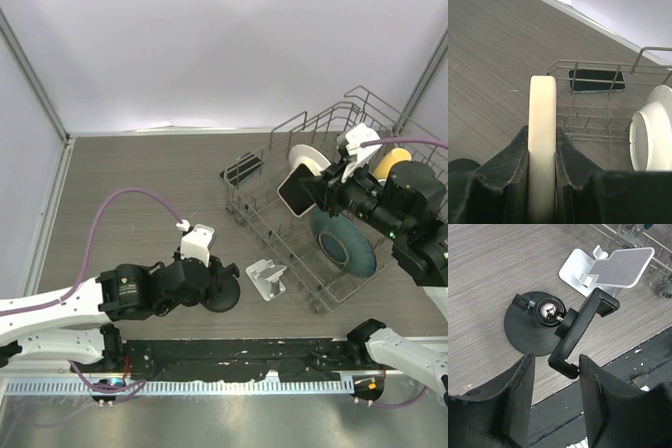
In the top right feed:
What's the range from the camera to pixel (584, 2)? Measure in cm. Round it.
Around 76 centimeters

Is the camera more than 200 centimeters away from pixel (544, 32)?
Nope

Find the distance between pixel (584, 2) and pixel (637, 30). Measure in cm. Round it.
Around 19 centimeters

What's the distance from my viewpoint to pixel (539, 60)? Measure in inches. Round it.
Around 27 inches

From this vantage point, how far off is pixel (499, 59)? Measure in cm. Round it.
Around 67 centimeters

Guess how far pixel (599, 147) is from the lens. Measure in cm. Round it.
Around 57 centimeters

